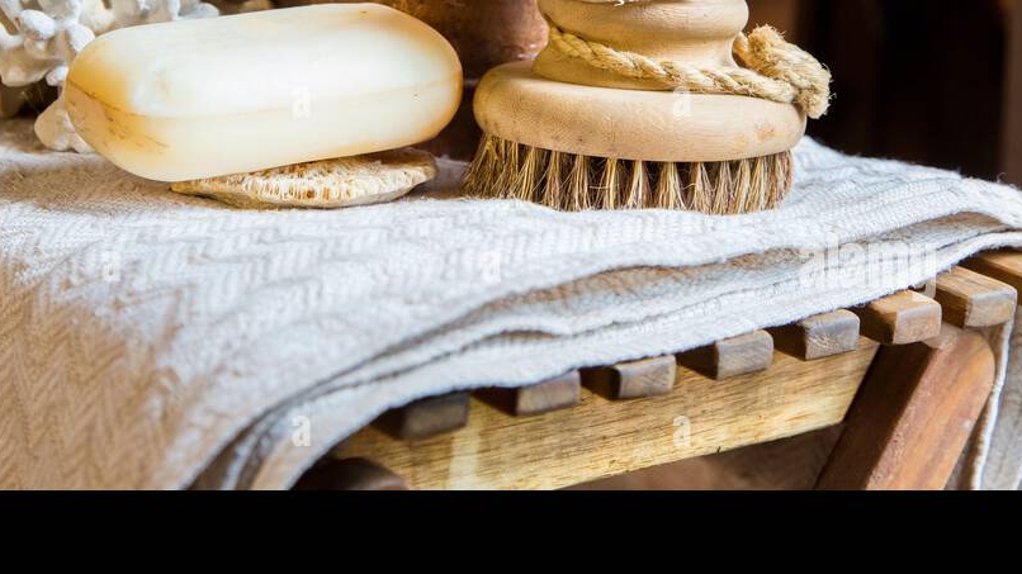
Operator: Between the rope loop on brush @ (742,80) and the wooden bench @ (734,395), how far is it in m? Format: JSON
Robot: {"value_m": 0.112}
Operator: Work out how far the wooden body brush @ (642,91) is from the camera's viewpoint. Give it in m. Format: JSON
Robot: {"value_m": 0.870}
